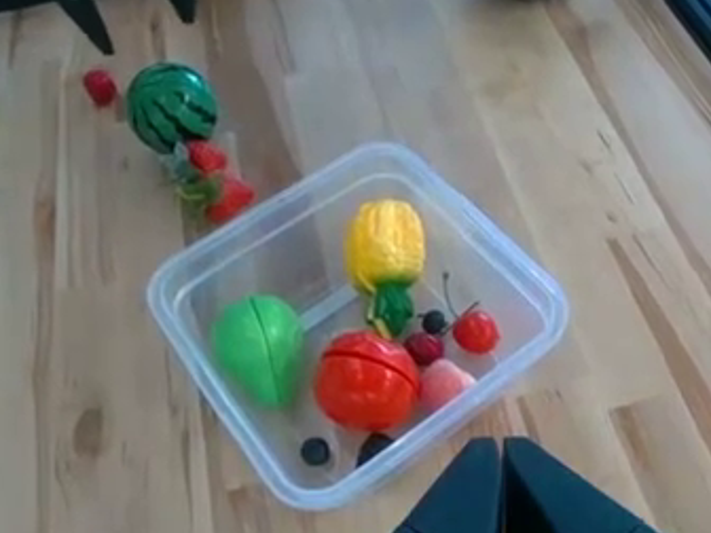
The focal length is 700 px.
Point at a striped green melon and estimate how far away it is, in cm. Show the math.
Position in the image: (170, 100)
Endpoints: (129, 122), (209, 89)
Span in pixels = sqrt((209 - 129)^2 + (122 - 89)^2) = 87 px
Actual span ≈ 5.7 cm
Distance = focal length * actual span / span in pixels = 700 * 5.7 / 87 = 45.9 cm
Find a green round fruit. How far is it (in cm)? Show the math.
Position in the image: (254, 328)
Endpoints: (257, 295), (257, 400)
Span in pixels = 400 - 295 = 105 px
Actual span ≈ 5.8 cm
Distance = focal length * actual span / span in pixels = 700 * 5.8 / 105 = 38.7 cm
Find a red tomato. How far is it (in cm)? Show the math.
Position in the image: (369, 371)
Endpoints: (316, 381), (417, 381)
Span in pixels = 417 - 316 = 101 px
Actual span ≈ 5.2 cm
Distance = focal length * actual span / span in pixels = 700 * 5.2 / 101 = 36.0 cm
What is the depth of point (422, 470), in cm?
37.4
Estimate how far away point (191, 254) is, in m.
0.423
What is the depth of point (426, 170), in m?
0.452
